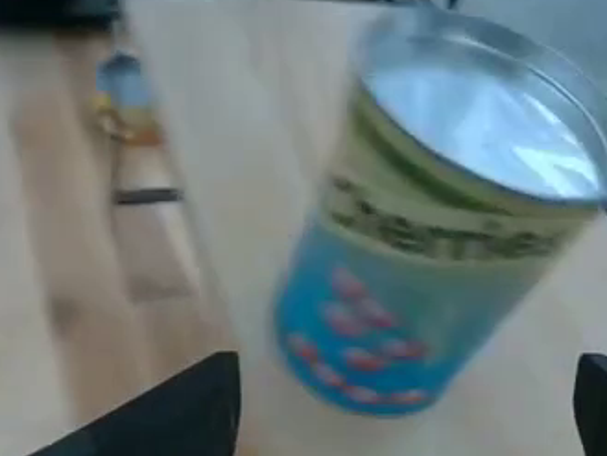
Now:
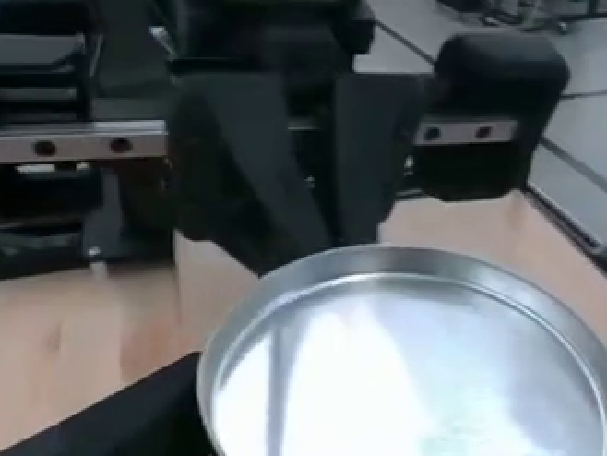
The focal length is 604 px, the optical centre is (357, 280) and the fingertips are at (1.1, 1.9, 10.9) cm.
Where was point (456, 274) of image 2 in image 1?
[526, 57]
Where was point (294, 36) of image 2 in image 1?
out of view
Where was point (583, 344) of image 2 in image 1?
[605, 120]
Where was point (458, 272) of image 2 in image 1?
[527, 55]
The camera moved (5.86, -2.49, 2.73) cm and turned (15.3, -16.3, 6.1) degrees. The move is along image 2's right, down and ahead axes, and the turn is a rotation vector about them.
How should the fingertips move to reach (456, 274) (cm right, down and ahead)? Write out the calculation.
In image 1: (526, 57)
Lens distortion: small
With the camera's turn undone = (526, 57) rotated by (-15.3, 16.3, -6.1) degrees = (695, 186)
Disparity in x = 695 - 456 = 239 px
Pixels from centre = 695 - 357 = 338 px
Depth = (focal length * move right - pixels from centre * move ahead) / disparity = (604 * 5.86 - 338 * 2.73) / 239 = (3539.44 - 922.74) / 239 = 2616.7 / 239 = 10.9 cm
Right of the camera = (x - centre x) * depth / focal length = (456 - 357) * 10.9 / 604 = 1.8 cm
Down from the camera = (y - centre y) * depth / focal length = (274 - 280) * 10.9 / 604 = -0.1 cm
Offset = (right, down, depth) - fingertips = (1.8, -0.1, 10.9) - (1.1, 1.9, 10.9) = (0.7, -2.0, 0.0) cm
Between the fingers? no
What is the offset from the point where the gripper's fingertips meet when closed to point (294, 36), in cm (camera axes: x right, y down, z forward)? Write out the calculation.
In image 1: out of view, so can't triangulate
Depth by eye ≈ 18.7 cm
Right of the camera = (x - centre x) * depth / focal length = (294 - 357) * 18.7 / 604 = -2.0 cm
Down from the camera = (y - centre y) * depth / focal length = (36 - 280) * 18.7 / 604 = -7.6 cm
Offset = (right, down, depth) - fingertips = (-2.0, -7.6, 18.7) - (1.1, 1.9, 10.9) = (-3.1, -9.5, 7.8) cm
Between the fingers? no
